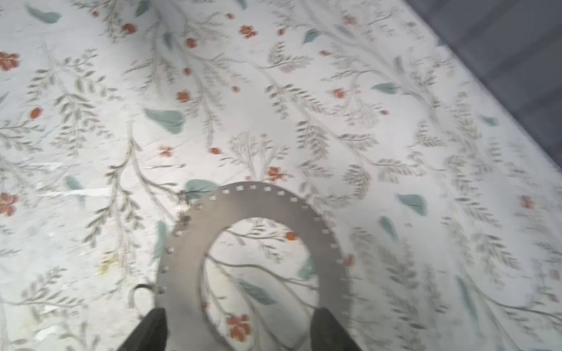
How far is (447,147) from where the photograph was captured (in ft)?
0.979

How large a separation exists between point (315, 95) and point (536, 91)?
0.971 ft

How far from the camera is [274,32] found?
269mm

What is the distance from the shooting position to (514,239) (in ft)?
0.936

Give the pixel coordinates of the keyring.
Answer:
(284, 206)

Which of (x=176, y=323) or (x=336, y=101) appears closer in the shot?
(x=176, y=323)

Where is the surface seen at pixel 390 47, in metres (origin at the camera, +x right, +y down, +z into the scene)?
(0.123, -0.140, 0.327)

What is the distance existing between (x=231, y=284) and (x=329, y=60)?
229 mm

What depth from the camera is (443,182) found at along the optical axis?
27.9 cm

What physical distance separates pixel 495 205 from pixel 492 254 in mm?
51

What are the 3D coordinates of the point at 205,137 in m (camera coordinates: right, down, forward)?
(-0.062, -0.028, 0.200)

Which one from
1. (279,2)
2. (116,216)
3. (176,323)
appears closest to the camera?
(176,323)

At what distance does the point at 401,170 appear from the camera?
265mm

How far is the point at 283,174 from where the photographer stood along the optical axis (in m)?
0.215

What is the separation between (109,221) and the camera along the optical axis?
0.154m

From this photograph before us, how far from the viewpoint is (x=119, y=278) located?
146mm

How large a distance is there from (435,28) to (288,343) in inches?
16.77

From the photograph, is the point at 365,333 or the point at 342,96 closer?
the point at 365,333
